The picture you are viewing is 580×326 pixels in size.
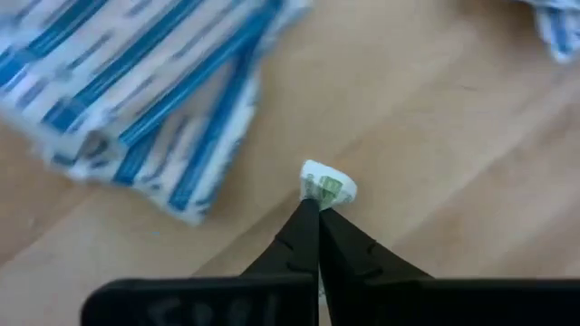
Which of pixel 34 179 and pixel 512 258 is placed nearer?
pixel 34 179

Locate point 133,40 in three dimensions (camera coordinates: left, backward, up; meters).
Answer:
(0.044, -0.081, 0.035)

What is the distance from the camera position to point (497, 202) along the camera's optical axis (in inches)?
4.95

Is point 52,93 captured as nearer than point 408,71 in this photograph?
Yes

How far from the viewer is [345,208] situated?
0.367 ft

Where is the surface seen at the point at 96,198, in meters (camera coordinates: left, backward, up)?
(0.063, -0.093, -0.011)

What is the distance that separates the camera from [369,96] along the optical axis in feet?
0.338

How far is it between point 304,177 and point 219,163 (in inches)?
1.19

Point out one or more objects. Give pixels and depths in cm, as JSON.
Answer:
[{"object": "desk", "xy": [452, 136], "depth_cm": 11.3}, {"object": "small greenish packet", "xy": [328, 185], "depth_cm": 10.6}]

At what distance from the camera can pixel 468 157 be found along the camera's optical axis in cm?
11.7

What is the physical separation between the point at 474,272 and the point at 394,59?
10.3 centimetres

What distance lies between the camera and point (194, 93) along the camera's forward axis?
89 millimetres

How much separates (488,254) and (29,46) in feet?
0.597

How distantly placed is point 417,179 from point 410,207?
1.2 centimetres

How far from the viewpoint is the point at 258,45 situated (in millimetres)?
90

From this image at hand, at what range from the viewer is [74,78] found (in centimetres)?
8.0

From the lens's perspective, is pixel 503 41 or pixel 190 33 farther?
pixel 503 41

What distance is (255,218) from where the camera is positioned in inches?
4.16
